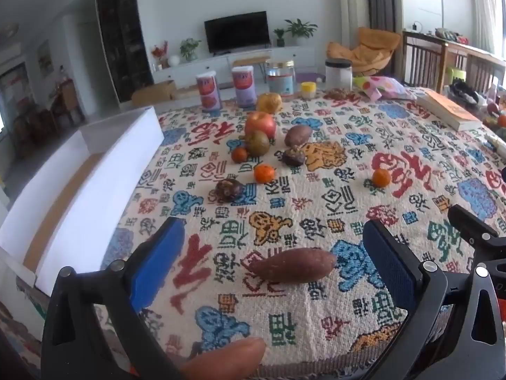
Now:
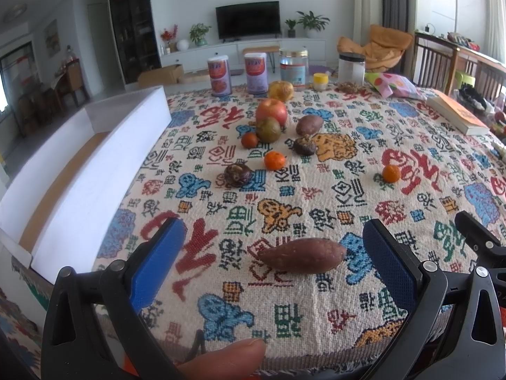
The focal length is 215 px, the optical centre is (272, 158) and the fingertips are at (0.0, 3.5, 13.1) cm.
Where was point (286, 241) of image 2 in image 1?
[277, 252]
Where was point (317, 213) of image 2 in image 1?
[307, 222]
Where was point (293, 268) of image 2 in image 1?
[285, 278]
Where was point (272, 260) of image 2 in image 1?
[264, 271]
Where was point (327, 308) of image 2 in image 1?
[321, 315]
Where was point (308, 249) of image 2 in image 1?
[299, 259]
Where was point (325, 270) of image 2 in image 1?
[317, 279]
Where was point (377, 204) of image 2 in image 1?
[368, 209]
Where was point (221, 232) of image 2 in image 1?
[214, 247]
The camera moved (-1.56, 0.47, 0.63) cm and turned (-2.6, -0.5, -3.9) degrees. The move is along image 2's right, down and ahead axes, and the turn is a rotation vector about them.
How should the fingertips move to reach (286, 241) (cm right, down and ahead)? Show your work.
Match in image 1: (277, 252)
Lens distortion: small
Corrected for the turn = (277, 252) rotated by (2.6, 0.5, 3.9) degrees = (273, 241)
Shift in x = 273 − 286 = -13 px
Pixels from centre = 273 − 272 = 1 px
Depth = (focal length × move right − pixels from centre × move ahead) / shift = (215 × (-1.56) − 1 × 0.63) / (-13) = (-335.4 − 0.63) / (-13) = -336.03 / (-13) = 25.8 cm
Right of the camera ≈ 1.8 cm
Down from the camera ≈ 10.6 cm
From the fingertips = (right, down, depth) − fingertips = (1.8, 10.6, 25.8) − (0.0, 3.5, 13.1) = (1.8, 7.1, 12.7) cm
Is that point where the fingertips would close? no
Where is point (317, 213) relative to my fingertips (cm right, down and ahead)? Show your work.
Match in image 1: (307, 222)
Lens distortion: small
Corrected for the turn = (307, 222) rotated by (2.6, 0.5, 3.9) degrees = (304, 214)
Shift in x = 304 − 317 = -13 px
Pixels from centre = 304 − 272 = 32 px
Depth = (focal length × move right − pixels from centre × move ahead) / shift = (215 × (-1.56) − 32 × 0.63) / (-13) = (-335.4 − 20.16) / (-13) = -355.56 / (-13) = 27.4 cm
Right of the camera ≈ 5.9 cm
Down from the camera ≈ 7.2 cm
From the fingertips = (right, down, depth) − fingertips = (5.9, 7.2, 27.4) − (0.0, 3.5, 13.1) = (5.9, 3.7, 14.3) cm
Is that point where the fingertips would close? no
